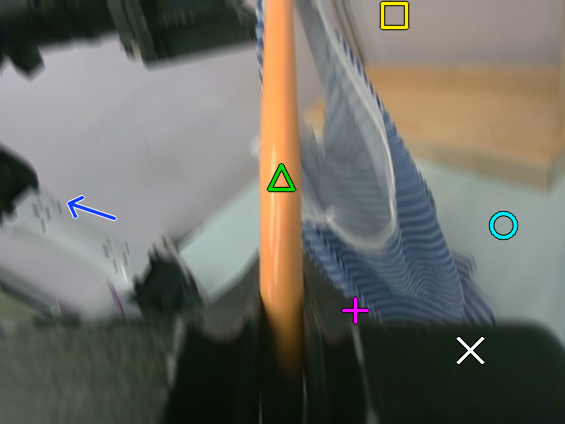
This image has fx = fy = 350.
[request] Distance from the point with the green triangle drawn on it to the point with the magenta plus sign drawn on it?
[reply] 4.1 cm
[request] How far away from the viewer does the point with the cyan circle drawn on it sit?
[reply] 48.5 cm
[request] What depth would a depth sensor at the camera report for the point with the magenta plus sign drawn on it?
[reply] 8.2 cm
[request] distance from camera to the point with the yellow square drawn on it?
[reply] 80.6 cm
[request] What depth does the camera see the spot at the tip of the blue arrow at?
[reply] 73.8 cm
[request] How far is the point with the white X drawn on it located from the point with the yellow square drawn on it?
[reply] 94.2 cm
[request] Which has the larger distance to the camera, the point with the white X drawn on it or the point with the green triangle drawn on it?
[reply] the point with the green triangle drawn on it
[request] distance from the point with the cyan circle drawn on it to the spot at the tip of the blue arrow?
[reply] 81.8 cm
